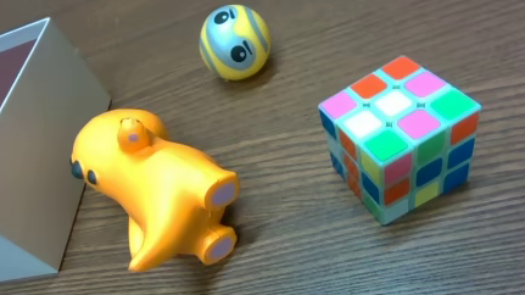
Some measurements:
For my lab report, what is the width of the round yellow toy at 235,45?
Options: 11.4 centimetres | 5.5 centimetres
5.5 centimetres
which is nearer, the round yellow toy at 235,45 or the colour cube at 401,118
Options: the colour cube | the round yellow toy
the colour cube
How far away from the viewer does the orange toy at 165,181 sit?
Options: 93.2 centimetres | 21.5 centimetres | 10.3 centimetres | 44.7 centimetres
21.5 centimetres
